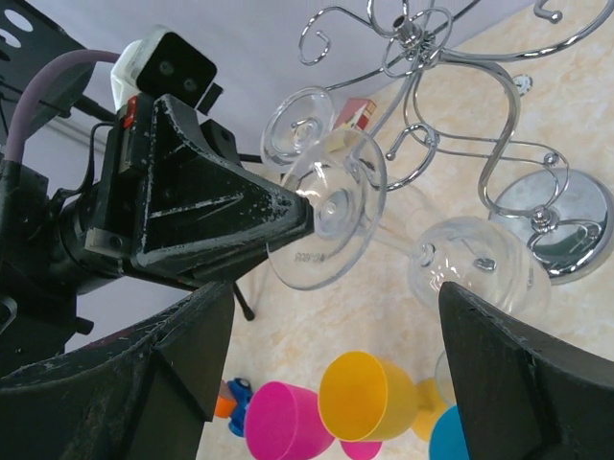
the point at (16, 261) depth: 0.263 meters.
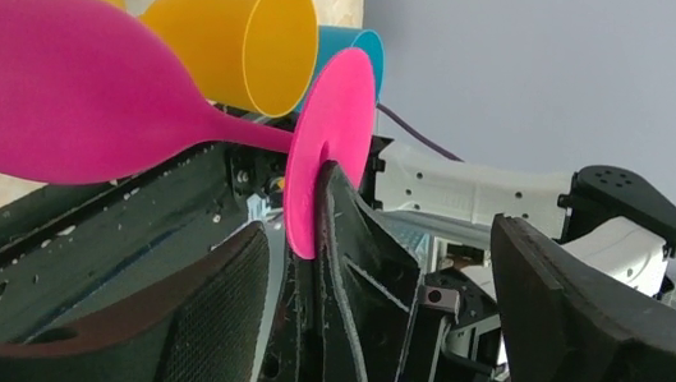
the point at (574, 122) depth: 0.803 meters.
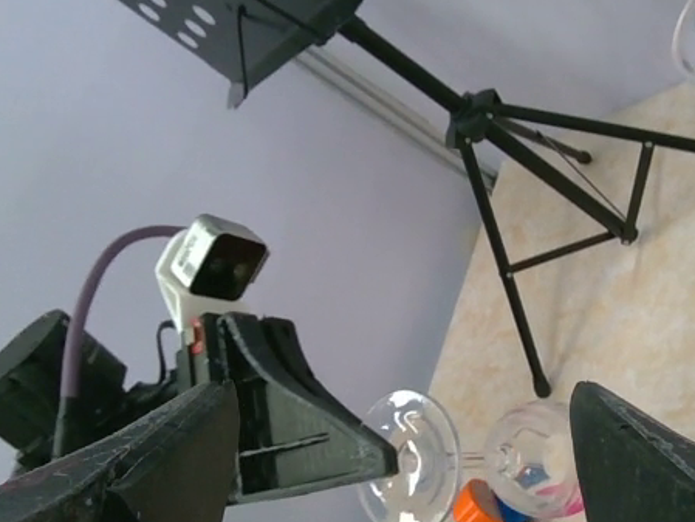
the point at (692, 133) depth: 0.745 meters.
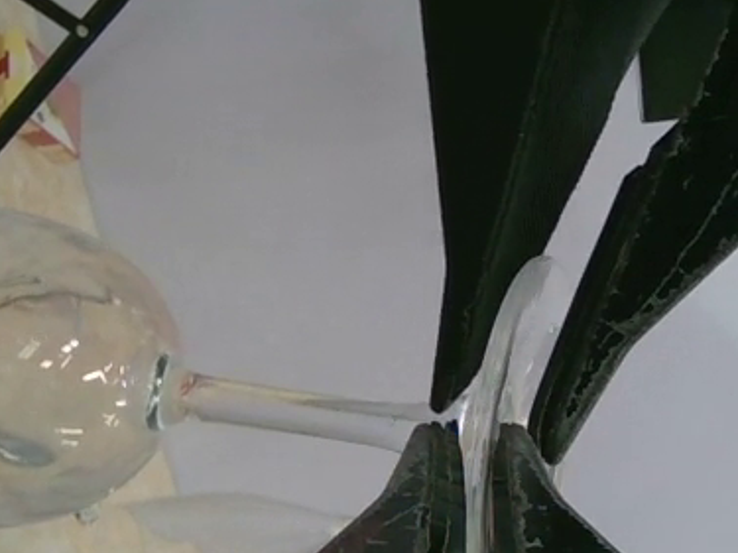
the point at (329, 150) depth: 0.774 meters.
